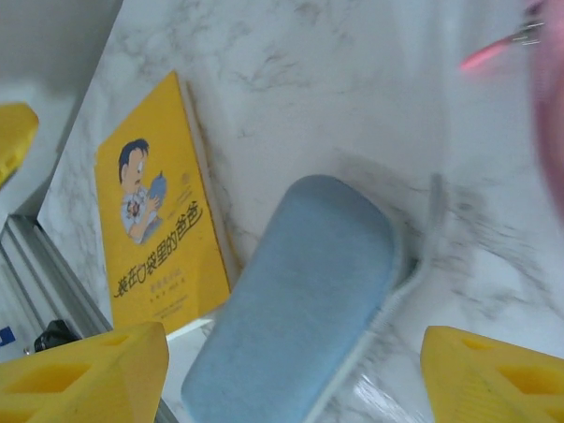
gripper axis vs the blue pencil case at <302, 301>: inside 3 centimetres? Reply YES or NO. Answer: NO.
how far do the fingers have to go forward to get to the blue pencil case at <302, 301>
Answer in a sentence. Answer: Looking down the gripper's axis, the fingertips are behind the blue pencil case at <302, 301> by 8.2 centimetres.
